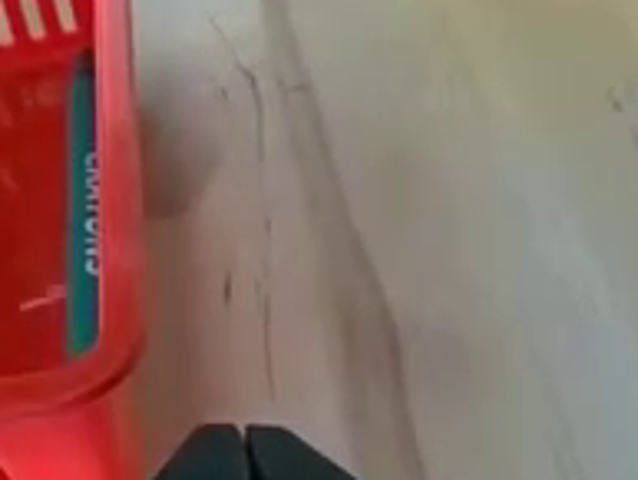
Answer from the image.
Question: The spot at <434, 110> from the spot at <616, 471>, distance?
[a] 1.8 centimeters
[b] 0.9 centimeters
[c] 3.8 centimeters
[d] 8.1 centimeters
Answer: [d] 8.1 centimeters

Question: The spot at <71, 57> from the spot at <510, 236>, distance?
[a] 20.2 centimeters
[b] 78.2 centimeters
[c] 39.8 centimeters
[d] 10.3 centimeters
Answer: [d] 10.3 centimeters

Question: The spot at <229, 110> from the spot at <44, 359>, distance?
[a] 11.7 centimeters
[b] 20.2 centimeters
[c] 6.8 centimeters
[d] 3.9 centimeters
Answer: [c] 6.8 centimeters

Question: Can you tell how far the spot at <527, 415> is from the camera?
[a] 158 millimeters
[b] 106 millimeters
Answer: [a] 158 millimeters

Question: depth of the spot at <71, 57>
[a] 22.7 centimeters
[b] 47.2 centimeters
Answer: [a] 22.7 centimeters

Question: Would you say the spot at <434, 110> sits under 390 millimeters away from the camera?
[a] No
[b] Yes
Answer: [b] Yes

